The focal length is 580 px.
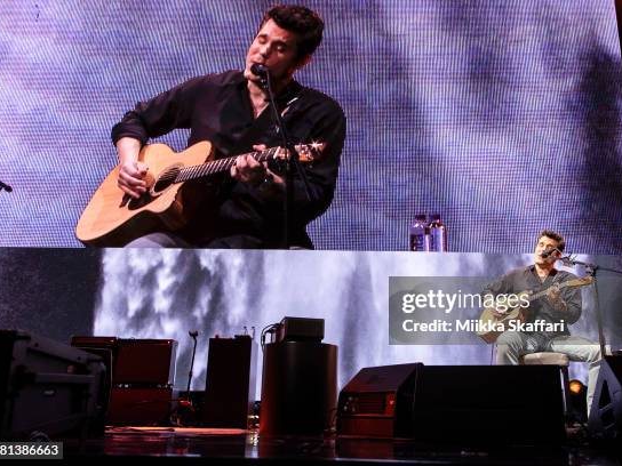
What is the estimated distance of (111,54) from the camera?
386 cm

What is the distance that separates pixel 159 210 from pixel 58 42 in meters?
1.42

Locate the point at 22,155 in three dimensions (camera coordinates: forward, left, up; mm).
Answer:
(3768, 1862, 498)

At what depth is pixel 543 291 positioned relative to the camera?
3492mm

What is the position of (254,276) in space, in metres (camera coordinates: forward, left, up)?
(3.51, 0.34, -0.27)

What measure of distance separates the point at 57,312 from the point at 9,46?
1829 mm

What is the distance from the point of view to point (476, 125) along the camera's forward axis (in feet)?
12.3

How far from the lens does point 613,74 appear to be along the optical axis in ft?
12.4

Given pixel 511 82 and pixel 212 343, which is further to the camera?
pixel 511 82

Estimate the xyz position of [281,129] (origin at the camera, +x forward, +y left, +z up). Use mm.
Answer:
(3539, 178, 634)

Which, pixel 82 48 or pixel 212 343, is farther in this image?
pixel 82 48

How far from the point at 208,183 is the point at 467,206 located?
5.32 ft

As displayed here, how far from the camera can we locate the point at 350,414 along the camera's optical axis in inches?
88.9

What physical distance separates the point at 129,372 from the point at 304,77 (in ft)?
6.85

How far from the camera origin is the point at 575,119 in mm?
3722

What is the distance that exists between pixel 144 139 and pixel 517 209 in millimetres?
2422

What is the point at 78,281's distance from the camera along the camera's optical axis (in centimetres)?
355

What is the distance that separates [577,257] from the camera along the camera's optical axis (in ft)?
11.6

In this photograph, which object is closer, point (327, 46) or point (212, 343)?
point (212, 343)

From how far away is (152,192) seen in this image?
3.58m

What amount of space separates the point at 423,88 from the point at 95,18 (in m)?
2.25
